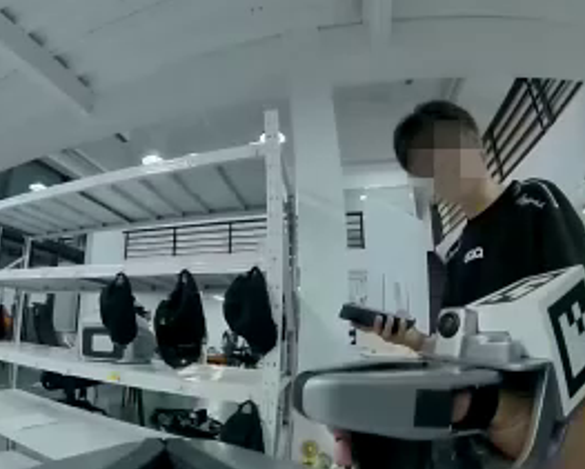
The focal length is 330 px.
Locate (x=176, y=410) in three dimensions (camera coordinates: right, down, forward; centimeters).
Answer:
(-96.8, 162.1, 268.3)

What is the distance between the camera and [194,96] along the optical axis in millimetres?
2028

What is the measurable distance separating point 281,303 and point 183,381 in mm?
417

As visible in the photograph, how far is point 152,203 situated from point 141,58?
104.3 centimetres

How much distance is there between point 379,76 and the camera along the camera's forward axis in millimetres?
1900

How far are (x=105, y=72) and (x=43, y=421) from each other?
2.244 m

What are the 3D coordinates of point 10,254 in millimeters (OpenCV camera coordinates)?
(-5198, 243, 4766)

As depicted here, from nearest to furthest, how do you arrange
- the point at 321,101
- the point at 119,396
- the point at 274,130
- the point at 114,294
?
the point at 114,294 → the point at 274,130 → the point at 321,101 → the point at 119,396

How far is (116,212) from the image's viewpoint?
67.62 inches

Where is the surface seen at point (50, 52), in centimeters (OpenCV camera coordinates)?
(-140.4, -124.6, 164.2)

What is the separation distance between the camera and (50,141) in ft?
7.228

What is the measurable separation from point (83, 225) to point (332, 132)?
1.597 metres

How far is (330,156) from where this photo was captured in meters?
1.666

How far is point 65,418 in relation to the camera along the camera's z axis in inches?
52.74

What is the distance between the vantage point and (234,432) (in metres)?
0.877

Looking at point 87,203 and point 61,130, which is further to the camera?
point 61,130

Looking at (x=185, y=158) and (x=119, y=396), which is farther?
(x=119, y=396)

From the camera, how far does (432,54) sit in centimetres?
188.7

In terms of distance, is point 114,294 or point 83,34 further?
point 83,34

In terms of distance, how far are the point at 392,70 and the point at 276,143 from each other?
1.097 m

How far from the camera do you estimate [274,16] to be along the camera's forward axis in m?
1.816

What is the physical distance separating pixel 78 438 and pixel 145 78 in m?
2.264

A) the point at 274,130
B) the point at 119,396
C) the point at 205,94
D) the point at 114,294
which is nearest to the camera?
the point at 114,294
